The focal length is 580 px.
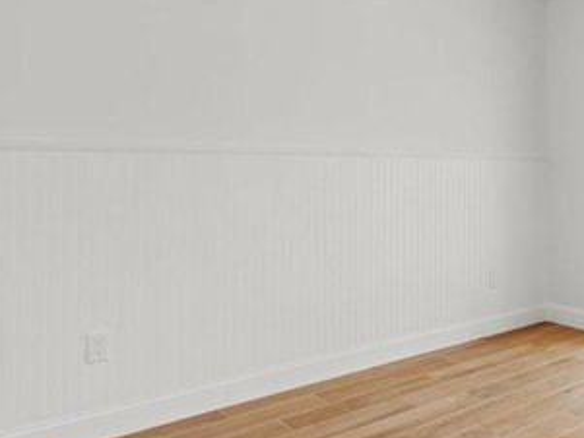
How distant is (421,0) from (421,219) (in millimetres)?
1446

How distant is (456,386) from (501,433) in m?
0.60

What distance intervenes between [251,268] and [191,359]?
20.6 inches

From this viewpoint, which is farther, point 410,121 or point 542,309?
point 542,309

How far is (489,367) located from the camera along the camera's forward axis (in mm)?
3368

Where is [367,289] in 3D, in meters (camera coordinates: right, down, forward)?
(0.48, 0.43, 3.52)

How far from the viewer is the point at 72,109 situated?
9.11ft

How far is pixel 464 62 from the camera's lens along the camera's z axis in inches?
151

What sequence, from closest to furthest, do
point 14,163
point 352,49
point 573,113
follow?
point 14,163, point 352,49, point 573,113

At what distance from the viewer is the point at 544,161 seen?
4.25 metres

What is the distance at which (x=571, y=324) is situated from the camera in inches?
161

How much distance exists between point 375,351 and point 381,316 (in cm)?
21

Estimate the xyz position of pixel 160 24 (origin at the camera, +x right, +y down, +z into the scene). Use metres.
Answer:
(-0.60, -0.94, 2.90)

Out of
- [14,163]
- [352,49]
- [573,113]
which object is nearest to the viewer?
[14,163]

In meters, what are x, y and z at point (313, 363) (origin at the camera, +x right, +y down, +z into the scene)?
(0.15, 0.81, 3.36)

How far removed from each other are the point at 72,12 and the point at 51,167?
68 cm

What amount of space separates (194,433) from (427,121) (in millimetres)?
2253

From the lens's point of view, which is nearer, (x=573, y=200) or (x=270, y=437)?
(x=270, y=437)

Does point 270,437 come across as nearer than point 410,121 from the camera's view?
Yes

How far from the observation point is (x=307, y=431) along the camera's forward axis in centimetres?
275

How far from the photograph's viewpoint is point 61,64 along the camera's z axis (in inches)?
108

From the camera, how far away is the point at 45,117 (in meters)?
2.73

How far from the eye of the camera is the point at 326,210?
11.0 ft
